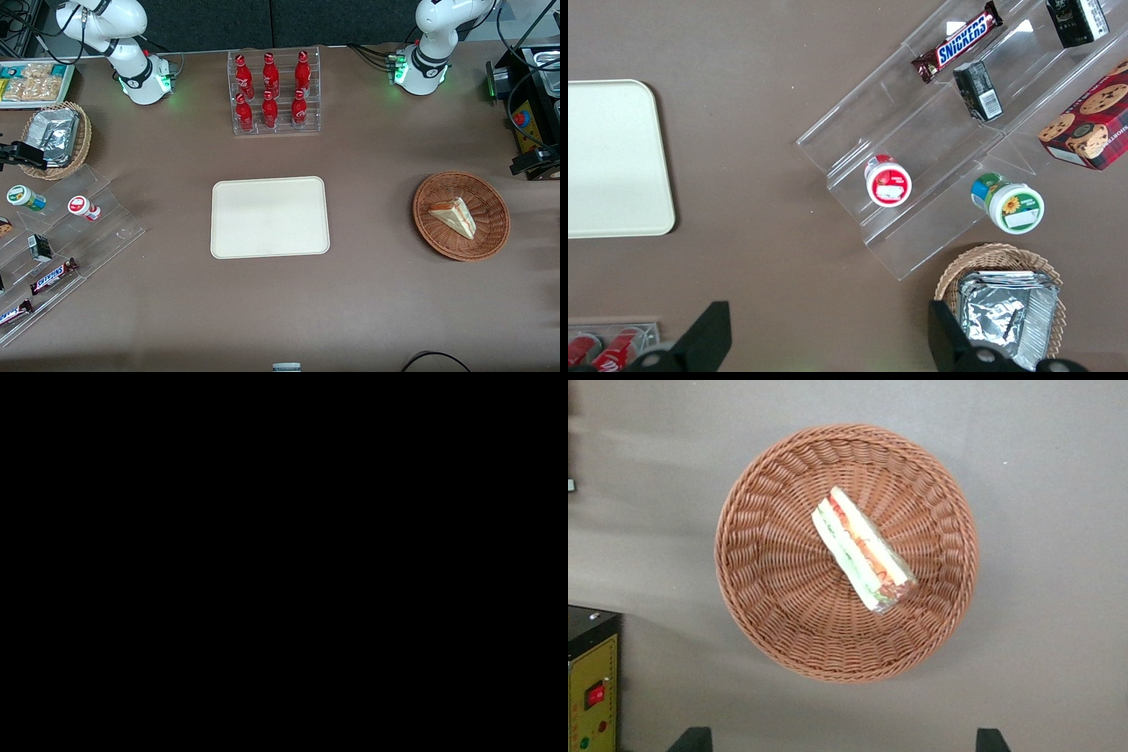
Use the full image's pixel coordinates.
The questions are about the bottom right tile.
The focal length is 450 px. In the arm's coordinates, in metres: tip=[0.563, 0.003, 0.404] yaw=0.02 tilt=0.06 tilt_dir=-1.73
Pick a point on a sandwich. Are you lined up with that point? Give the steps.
Sandwich: pixel (863, 550)
Going straight down, the gripper lands at: (870, 580)
Gap right in the image ≈ -0.006 m
Gap up in the image ≈ 0.026 m
Image right, in the arm's axes = (cos(yaw), sin(yaw)) = (cos(0.02), sin(0.02)) = (1.000, 0.020)
Image up, in the arm's axes = (-sin(yaw), cos(yaw)) = (-0.020, 1.000)
Move = gap right × image right + gap up × image up = -0.006 × (1.000, 0.020) + 0.026 × (-0.020, 1.000) = (-0.007, 0.026) m
Target = tip + move = (0.563, 0.003) + (-0.007, 0.026) = (0.556, 0.029) m
Length of the move = √((-0.007)² + 0.026²) = 0.027 m
Lined up (within 0.02 m)? 0.027 ≥ 0.02, so no
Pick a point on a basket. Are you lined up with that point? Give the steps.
Basket: pixel (780, 598)
Going straight down, the gripper lands at: (870, 580)
Gap right in the image ≈ -0.114 m
Gap up in the image ≈ -0.043 m
Image right, in the arm's axes = (cos(yaw), sin(yaw)) = (cos(0.02), sin(0.02)) = (1.000, 0.020)
Image up, in the arm's axes = (-sin(yaw), cos(yaw)) = (-0.020, 1.000)
Move = gap right × image right + gap up × image up = -0.114 × (1.000, 0.020) + (-0.043) × (-0.020, 1.000) = (-0.113, -0.045) m
Target = tip + move = (0.563, 0.003) + (-0.113, -0.045) = (0.450, -0.042) m
Length of the move = √((-0.113)² + (-0.045)²) = 0.122 m
Lined up (within 0.02 m)? 0.122 ≥ 0.02, so no
